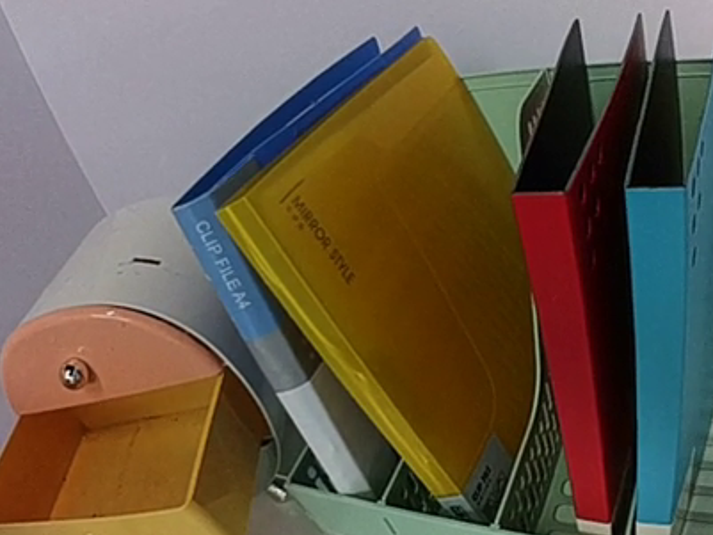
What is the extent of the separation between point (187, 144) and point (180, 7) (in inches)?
7.21

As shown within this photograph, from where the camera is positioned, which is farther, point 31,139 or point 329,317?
point 31,139

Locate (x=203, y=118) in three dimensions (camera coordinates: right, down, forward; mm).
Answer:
(-186, -180, 712)

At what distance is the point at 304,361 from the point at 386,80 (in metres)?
0.181

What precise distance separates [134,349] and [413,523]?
22.1cm

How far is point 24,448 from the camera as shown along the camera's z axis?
1.499 ft

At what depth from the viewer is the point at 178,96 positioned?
706 mm

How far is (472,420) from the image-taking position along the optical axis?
0.373 meters

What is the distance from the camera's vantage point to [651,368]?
22.0 centimetres

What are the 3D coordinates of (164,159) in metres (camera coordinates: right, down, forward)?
(-0.258, -0.146, 0.788)

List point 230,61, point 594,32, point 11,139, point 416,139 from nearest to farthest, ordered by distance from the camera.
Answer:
1. point 416,139
2. point 594,32
3. point 230,61
4. point 11,139

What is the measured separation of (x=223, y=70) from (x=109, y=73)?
0.192 metres

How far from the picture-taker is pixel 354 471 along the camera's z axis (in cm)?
39.0

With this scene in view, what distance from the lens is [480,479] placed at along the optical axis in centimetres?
36.8

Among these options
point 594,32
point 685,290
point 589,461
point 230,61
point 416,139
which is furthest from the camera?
point 230,61

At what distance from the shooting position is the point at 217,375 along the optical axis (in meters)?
0.416

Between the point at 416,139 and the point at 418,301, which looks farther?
the point at 416,139

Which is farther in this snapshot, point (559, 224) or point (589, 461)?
point (589, 461)

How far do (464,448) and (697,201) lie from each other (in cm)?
22.1

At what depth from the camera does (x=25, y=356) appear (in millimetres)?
419

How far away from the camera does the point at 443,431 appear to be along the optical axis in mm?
351

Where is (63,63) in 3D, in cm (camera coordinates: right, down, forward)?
(-41.1, -28.5, 75.7)

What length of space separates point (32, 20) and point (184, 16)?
0.285 m
